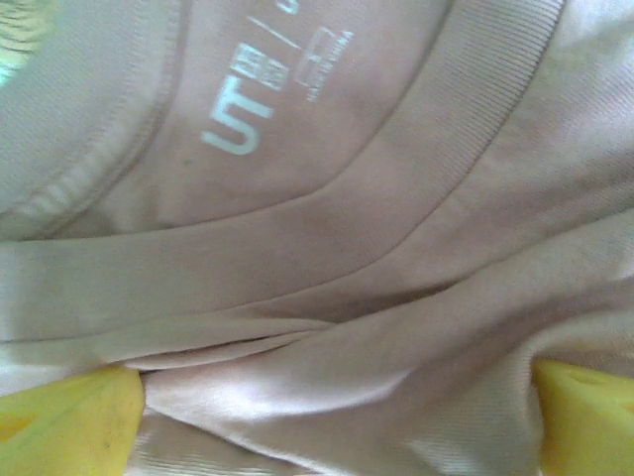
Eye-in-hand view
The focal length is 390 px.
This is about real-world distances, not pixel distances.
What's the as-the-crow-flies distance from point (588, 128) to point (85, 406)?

0.122 m

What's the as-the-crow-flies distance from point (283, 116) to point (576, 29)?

0.069 m

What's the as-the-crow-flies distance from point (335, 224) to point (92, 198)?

0.059 m

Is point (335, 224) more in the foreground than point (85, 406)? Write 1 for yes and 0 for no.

0

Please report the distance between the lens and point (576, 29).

0.086 m

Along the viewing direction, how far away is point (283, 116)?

0.089 m

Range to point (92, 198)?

0.093 m

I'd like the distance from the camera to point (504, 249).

0.094 m

